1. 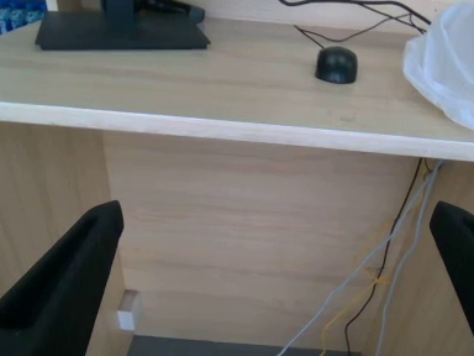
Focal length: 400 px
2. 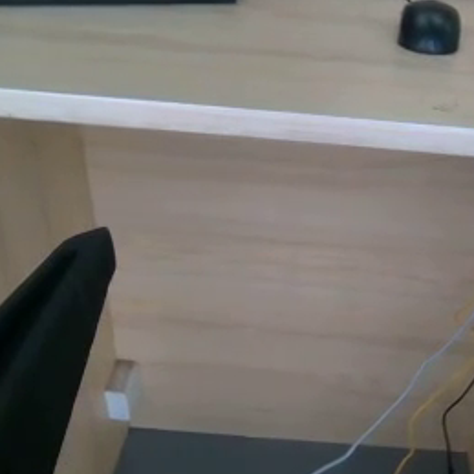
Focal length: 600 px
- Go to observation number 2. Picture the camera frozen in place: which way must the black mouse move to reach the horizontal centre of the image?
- left
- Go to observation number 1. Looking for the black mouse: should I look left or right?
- right
